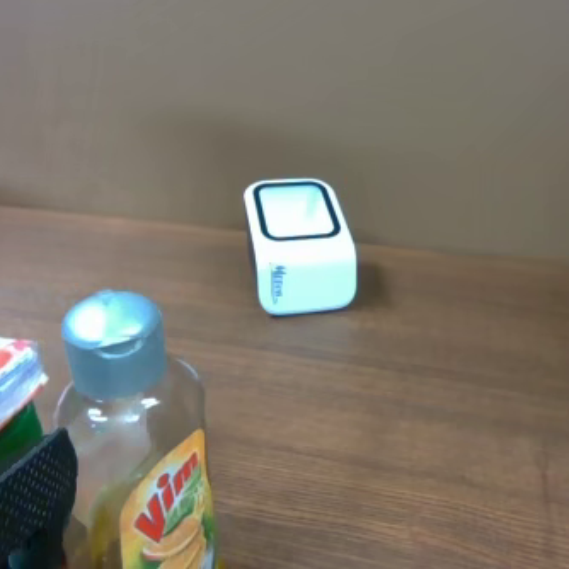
The bottle at (130, 409) lies ahead of the gripper tips, along the gripper axis, by 7.6cm.
The bottle at (130, 409) lies to the gripper's left.
